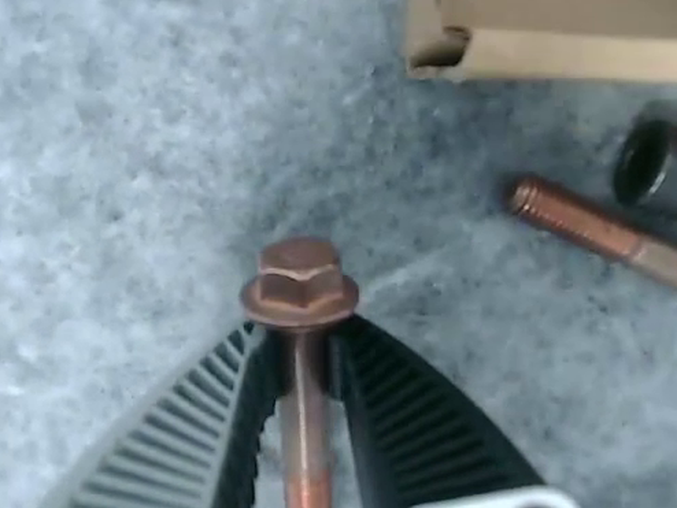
Between the bolt at 306,419 and pixel 244,403, the one more in the foreground is pixel 244,403.
The direct distance between pixel 369,14 and the bolt at 306,419 works out to 3.3 in.
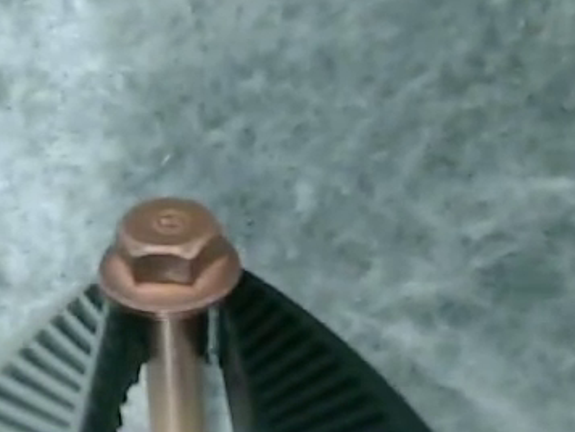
Between pixel 276,326 and pixel 516,281, the one more in the foreground is pixel 276,326.
The direct distance between pixel 516,281 and the copper bolt at 174,369 works out to 2.5 in.
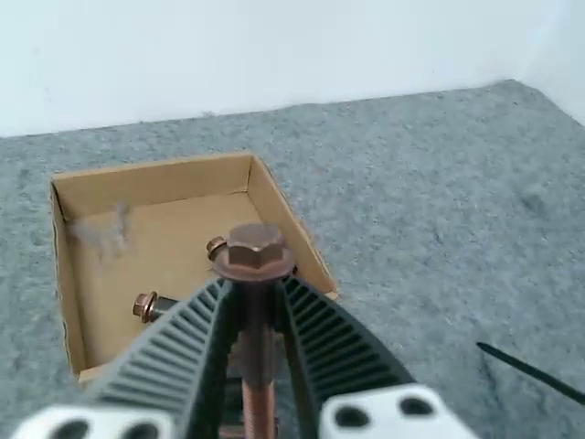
Between pixel 544,40 and the copper hex-headed bolt at 257,253, the one more in the foreground is the copper hex-headed bolt at 257,253.
The direct distance between pixel 565,169 and the copper hex-headed bolt at 257,253 works out to 19.9 in.
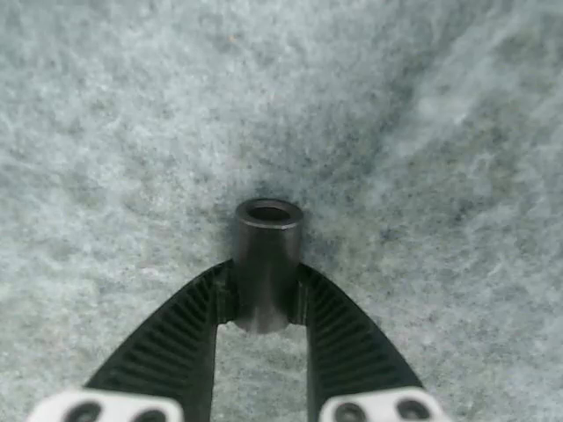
The direct distance between the held sleeve at 268,232 and pixel 317,103 works out to 1.4 in.
